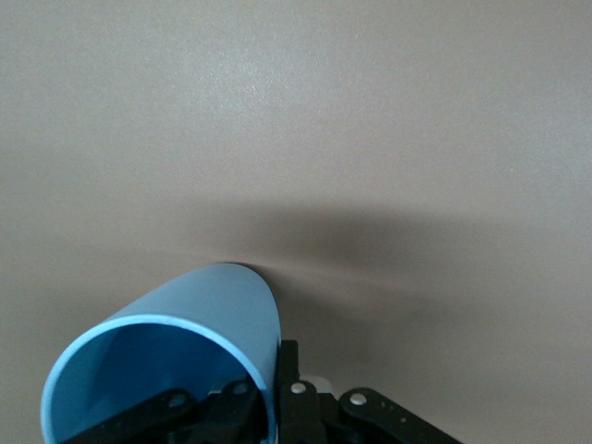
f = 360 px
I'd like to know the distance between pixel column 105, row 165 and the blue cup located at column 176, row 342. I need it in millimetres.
Close to 108 mm.

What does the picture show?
Black gripper fingers hold a plain light blue cup by its wall, over a plain greyish-beige surface with a soft shadow.

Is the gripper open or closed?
The gripper is closed on the wall of the blue cup.

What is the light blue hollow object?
It is a cup.

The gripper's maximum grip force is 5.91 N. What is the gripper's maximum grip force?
The gripper's maximum grip force is 5.91 N.

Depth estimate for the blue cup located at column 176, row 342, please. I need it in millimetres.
I'd say 199 mm.

